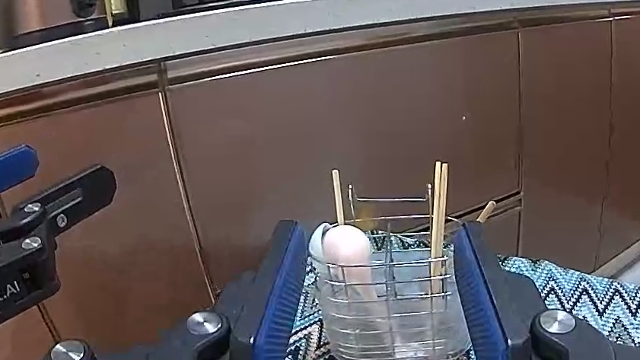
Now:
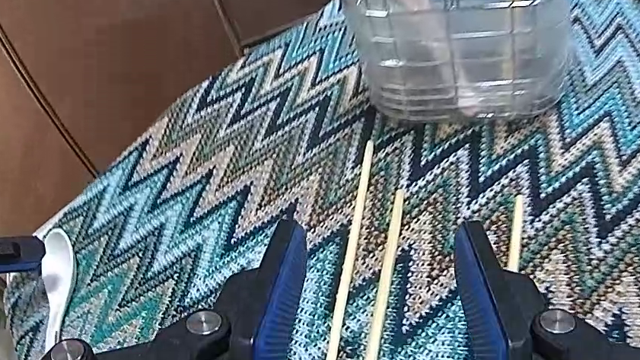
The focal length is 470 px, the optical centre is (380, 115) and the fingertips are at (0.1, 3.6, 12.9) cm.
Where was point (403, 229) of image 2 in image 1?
out of view
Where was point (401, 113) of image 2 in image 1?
out of view
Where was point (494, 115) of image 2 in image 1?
out of view
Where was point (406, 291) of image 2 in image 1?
out of view
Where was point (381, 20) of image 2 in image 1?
[343, 305]
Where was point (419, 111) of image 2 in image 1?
out of view
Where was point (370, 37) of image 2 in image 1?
[334, 313]
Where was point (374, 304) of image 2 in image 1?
out of view
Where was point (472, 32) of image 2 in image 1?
[406, 313]
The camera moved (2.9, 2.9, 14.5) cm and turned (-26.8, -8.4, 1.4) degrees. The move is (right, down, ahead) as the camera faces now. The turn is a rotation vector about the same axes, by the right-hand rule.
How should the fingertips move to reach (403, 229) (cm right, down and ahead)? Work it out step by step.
Same point in image 1: out of view, so can't triangulate
Depth ~ 26.5 cm
Right of the camera ~ 1.3 cm
Down from the camera ~ 6.6 cm
From the fingertips = (right, down, depth) - fingertips = (1.3, 6.6, 26.5) - (0.1, 3.6, 12.9) = (1.2, 3.0, 13.6) cm
Between the fingers? no
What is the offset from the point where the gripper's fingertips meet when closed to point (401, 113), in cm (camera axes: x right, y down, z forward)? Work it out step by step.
Same point in image 1: out of view, so can't triangulate
Depth ~ 32.6 cm
Right of the camera = (x - centre x) * depth / focal length = (401 - 380) * 32.6 / 470 = 1.5 cm
Down from the camera = (y - centre y) * depth / focal length = (113 - 115) * 32.6 / 470 = -0.1 cm
From the fingertips = (right, down, depth) - fingertips = (1.5, -0.1, 32.6) - (0.1, 3.6, 12.9) = (1.4, -3.7, 19.7) cm
Between the fingers? no
